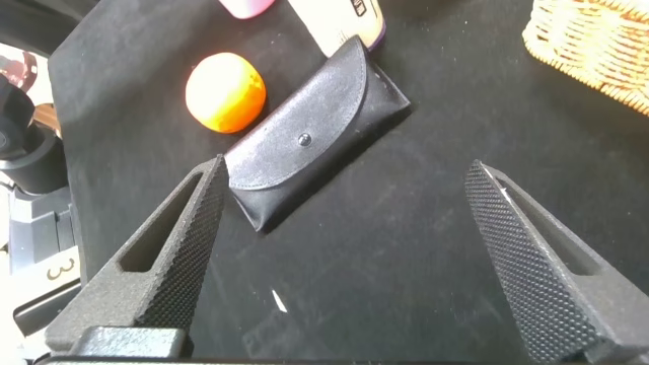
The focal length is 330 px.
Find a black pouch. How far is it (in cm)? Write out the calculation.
Pixel: (350, 99)
Endpoints: (234, 194), (382, 70)
Span in pixels = √((382 - 234)² + (194 - 70)²) = 193 px
Physical span ≈ 15.6 cm
Depth = focal length · physical span / span in pixels = 330 · 15.6 / 193 = 26.7 cm
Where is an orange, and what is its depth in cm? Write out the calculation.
Pixel: (226, 87)
Endpoints: (195, 68), (255, 118)
Span in pixels = √((255 - 195)² + (118 - 68)²) = 78 px
Physical span ≈ 7.4 cm
Depth = focal length · physical span / span in pixels = 330 · 7.4 / 78 = 31.3 cm
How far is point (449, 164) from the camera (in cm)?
23.0
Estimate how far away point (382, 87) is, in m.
0.255
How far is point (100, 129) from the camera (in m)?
0.462
